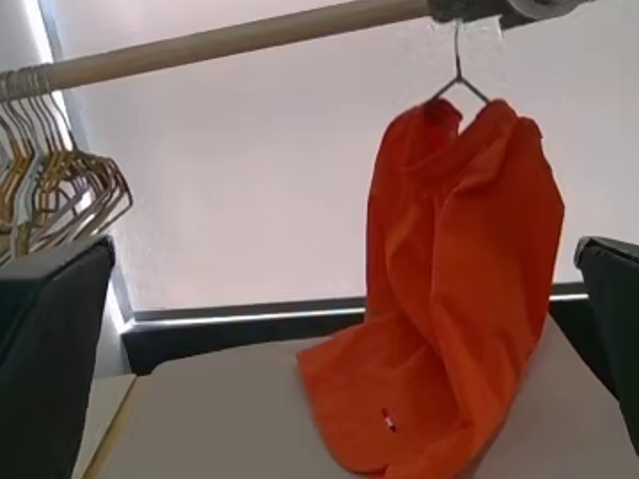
please estimate depth for point (265, 41)
(in millimetres)
700 millimeters
depth of point (15, 362)
(in millimetres)
69 millimeters
Give an estimate of the distance between point (494, 478) and point (526, 148). (in millimetres)
250 millimeters
Determine whether point (80, 80) is located at a distance greater than 2000 millimeters from the camera. Return a boolean.
False
How far is point (265, 41) away from point (520, 336)? (in millimetres)
378 millimeters
